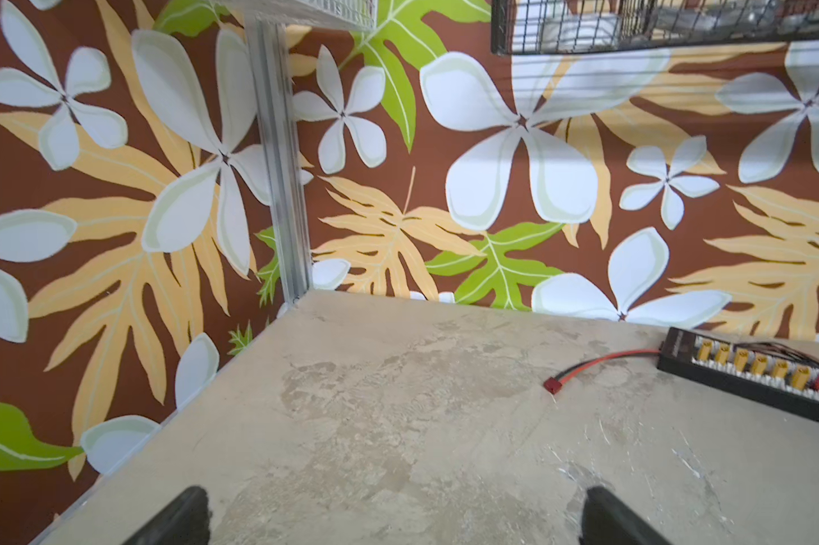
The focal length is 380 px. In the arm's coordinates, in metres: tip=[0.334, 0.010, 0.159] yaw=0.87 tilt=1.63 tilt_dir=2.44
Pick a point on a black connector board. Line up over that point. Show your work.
Black connector board: pixel (796, 388)
Spot straight below the gripper: below the image
Error right in the image ~ 0.358 m
Error up in the image ~ 0.210 m
Image right, in the arm's axes = (cos(yaw), sin(yaw)) = (cos(0.87), sin(0.87)) = (0.645, 0.764)
Image up, in the arm's axes = (-sin(yaw), cos(yaw)) = (-0.764, 0.645)
Move = error right * image right + error up * image up = 0.358 * (0.645, 0.764) + 0.210 * (-0.764, 0.645) = (0.070, 0.409) m
Goal = tip + move = (0.334, 0.010) + (0.070, 0.409) = (0.404, 0.419) m
Length of the move = sqrt(0.070**2 + 0.409**2) = 0.415 m
Lined up before moving (within 0.02 m)? 0.415 >= 0.02, so no
